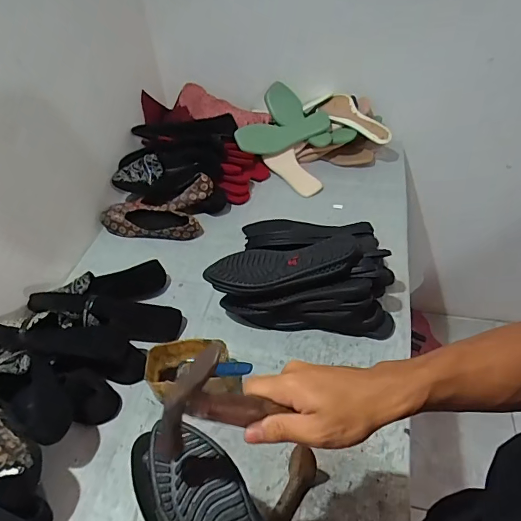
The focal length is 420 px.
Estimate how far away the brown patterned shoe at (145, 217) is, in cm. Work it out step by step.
Edge pixels: (100, 217), (200, 223)
Real size across the line of sight ≈ 22.7 cm
Apparent size = sqrt((200 - 100)^2 + (223 - 217)^2) = 100 px
Distance = focal length * real size / apparent size = 420 * 22.7 / 100 = 95.3 cm
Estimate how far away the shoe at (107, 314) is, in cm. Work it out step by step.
Edge pixels: (27, 303), (182, 328)
Real size across the line of sight ≈ 26.8 cm
Apparent size = sqrt((182 - 27)^2 + (328 - 303)^2) = 157 px
Distance = focal length * real size / apparent size = 420 * 26.8 / 157 = 71.7 cm
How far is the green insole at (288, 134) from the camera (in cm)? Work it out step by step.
Edge pixels: (236, 142), (330, 124)
Real size across the line of sight ≈ 24.5 cm
Apparent size = sqrt((330 - 236)^2 + (142 - 124)^2) = 96 px
Distance = focal length * real size / apparent size = 420 * 24.5 / 96 = 107.2 cm
